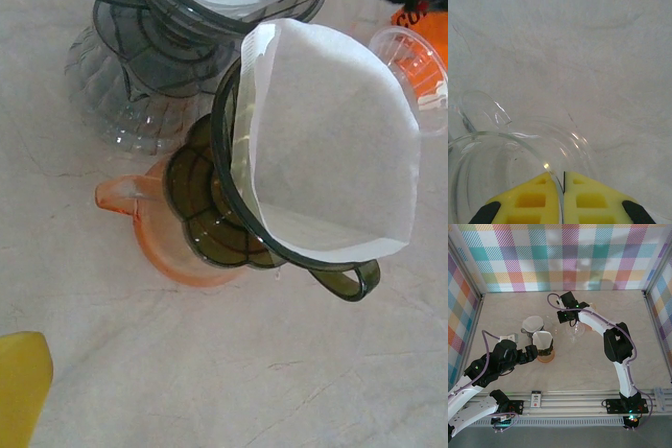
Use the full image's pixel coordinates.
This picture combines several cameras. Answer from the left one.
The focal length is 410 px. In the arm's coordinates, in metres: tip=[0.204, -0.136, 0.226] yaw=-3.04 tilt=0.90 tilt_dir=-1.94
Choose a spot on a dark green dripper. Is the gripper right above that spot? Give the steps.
Dark green dripper: at (197, 197)
Going straight down, the gripper lands at: (96, 341)
Error right in the picture ≈ 0.031 m
Error up in the picture ≈ 0.075 m
Picture right, in the arm's axes = (cos(yaw), sin(yaw)) = (cos(-3.04), sin(-3.04)) = (-0.995, -0.101)
Picture up, in the arm's axes = (-sin(yaw), cos(yaw)) = (0.101, -0.995)
Move = error right × picture right + error up × picture up = 0.031 × (-0.995, -0.101) + 0.075 × (0.101, -0.995) = (-0.023, -0.078) m
Target = tip + move = (0.204, -0.136) + (-0.023, -0.078) = (0.181, -0.214) m
Length of the move = √((-0.023)² + (-0.078)²) = 0.081 m
Lined up (within 0.02 m)? 0.081 ≥ 0.02, so no
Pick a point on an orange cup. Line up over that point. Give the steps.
Orange cup: at (156, 239)
Going straight down, the gripper lands at: (96, 341)
Error right in the picture ≈ 0.033 m
Error up in the picture ≈ 0.069 m
Picture right, in the arm's axes = (cos(yaw), sin(yaw)) = (cos(-3.04), sin(-3.04)) = (-0.995, -0.101)
Picture up, in the arm's axes = (-sin(yaw), cos(yaw)) = (0.101, -0.995)
Move = error right × picture right + error up × picture up = 0.033 × (-0.995, -0.101) + 0.069 × (0.101, -0.995) = (-0.026, -0.072) m
Target = tip + move = (0.204, -0.136) + (-0.026, -0.072) = (0.178, -0.208) m
Length of the move = √((-0.026)² + (-0.072)²) = 0.077 m
Lined up to begin with (within 0.02 m)? 0.077 ≥ 0.02, so no
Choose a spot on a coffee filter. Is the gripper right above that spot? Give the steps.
Coffee filter: at (336, 145)
Going straight down, the gripper lands at: (96, 341)
Error right in the picture ≈ 0.084 m
Error up in the picture ≈ 0.096 m
Picture right, in the arm's axes = (cos(yaw), sin(yaw)) = (cos(-3.04), sin(-3.04)) = (-0.995, -0.101)
Picture up, in the arm's axes = (-sin(yaw), cos(yaw)) = (0.101, -0.995)
Move = error right × picture right + error up × picture up = 0.084 × (-0.995, -0.101) + 0.096 × (0.101, -0.995) = (-0.074, -0.104) m
Target = tip + move = (0.204, -0.136) + (-0.074, -0.104) = (0.130, -0.240) m
Length of the move = √((-0.074)² + (-0.104)²) = 0.128 m
Lined up (within 0.02 m)? 0.128 ≥ 0.02, so no
